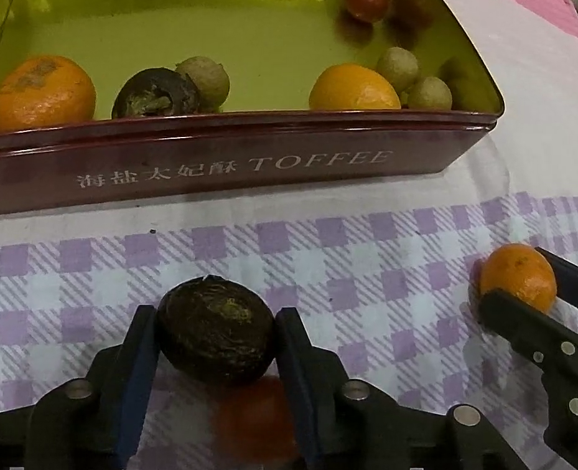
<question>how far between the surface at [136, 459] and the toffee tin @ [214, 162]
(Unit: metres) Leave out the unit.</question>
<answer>0.108</answer>
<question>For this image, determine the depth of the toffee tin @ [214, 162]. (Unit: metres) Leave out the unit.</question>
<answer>0.126</answer>
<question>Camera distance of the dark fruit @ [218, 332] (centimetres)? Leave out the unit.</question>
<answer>10.6</answer>
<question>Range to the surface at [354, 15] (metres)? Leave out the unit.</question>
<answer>0.203</answer>
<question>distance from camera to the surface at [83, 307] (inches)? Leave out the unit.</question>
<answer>4.7</answer>
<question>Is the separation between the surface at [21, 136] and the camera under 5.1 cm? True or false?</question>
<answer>false</answer>
